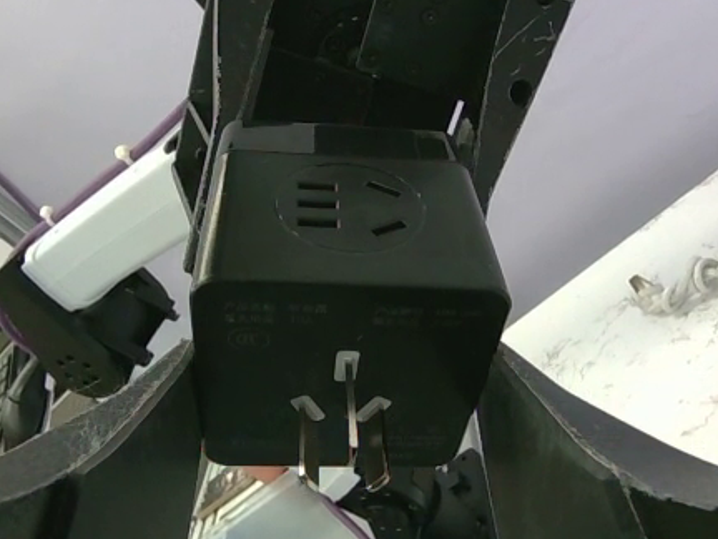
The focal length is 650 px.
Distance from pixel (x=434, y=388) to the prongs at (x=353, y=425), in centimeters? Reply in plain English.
In the real scene, the prongs at (x=353, y=425) and pixel (x=434, y=388) are separated by 1.8 cm, point to point.
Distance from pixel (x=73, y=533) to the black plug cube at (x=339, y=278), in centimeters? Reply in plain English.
In the real scene, the black plug cube at (x=339, y=278) and pixel (x=73, y=533) are separated by 5.9 cm, point to point.
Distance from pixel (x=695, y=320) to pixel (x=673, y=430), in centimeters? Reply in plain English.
In the real scene, pixel (x=673, y=430) and pixel (x=695, y=320) are separated by 11.2 cm, point to point.
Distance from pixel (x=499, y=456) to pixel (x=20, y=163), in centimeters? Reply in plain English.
In the real scene, pixel (x=20, y=163) and pixel (x=499, y=456) are separated by 79.1 cm, point to point.
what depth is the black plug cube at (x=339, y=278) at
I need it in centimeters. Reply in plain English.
The black plug cube at (x=339, y=278) is at a depth of 11.6 cm.
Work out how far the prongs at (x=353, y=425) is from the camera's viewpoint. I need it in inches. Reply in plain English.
The camera is separated from the prongs at (x=353, y=425) by 5.2 in.
